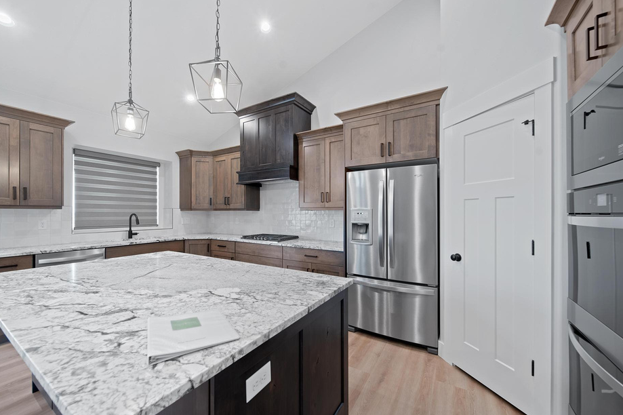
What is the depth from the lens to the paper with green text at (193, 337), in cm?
81.7
